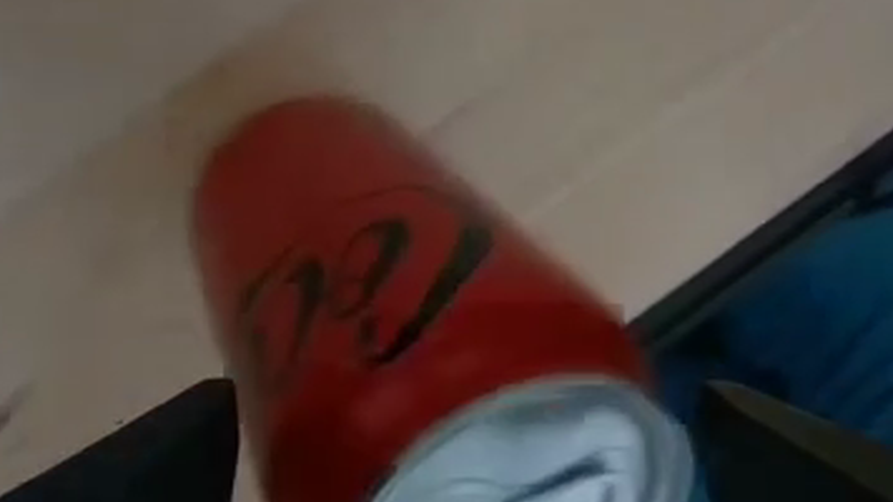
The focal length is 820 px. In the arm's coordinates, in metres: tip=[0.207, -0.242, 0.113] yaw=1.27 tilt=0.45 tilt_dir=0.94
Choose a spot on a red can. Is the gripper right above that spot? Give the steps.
Red can: pixel (405, 375)
Spot straight below the gripper: (443, 374)
Offset right in the picture ~ -0.004 m
Offset up in the picture ~ -0.001 m
Picture right, in the arm's axes = (cos(yaw), sin(yaw)) = (cos(1.27), sin(1.27)) = (0.296, 0.955)
Picture up, in the arm's axes = (-sin(yaw), cos(yaw)) = (-0.955, 0.296)
Move = offset right * picture right + offset up * picture up = -0.004 * (0.296, 0.955) + (-0.001) * (-0.955, 0.296) = (0.000, -0.004) m
New position = tip + move = (0.207, -0.242) + (0.000, -0.004) = (0.207, -0.246) m
Distance to move = sqrt(0.000**2 + (-0.004)**2) = 0.004 m
Lined up (within 0.02 m)? 0.004 < 0.02, so yes
